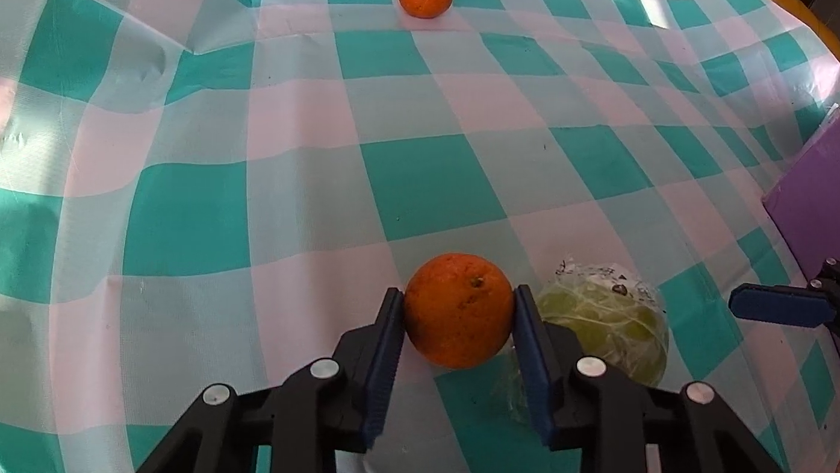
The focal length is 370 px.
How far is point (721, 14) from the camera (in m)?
0.385
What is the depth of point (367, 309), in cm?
12.7
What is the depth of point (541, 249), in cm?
16.3
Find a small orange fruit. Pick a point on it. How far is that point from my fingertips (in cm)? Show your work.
Where the fingertips would meet: at (459, 304), depth ≈ 13.1 cm
Small orange fruit: at (459, 299), depth ≈ 10.3 cm
Ahead = object depth − fingertip depth = 10.3 − 13.1 = -2.8 cm
Right of the fingertips ≈ 0.0 cm
Down from the fingertips ≈ -0.9 cm
Distance = √(ahead² + right² + down²) = √((-2.8)² + 0.0² + (-0.9)²) = 2.9 cm
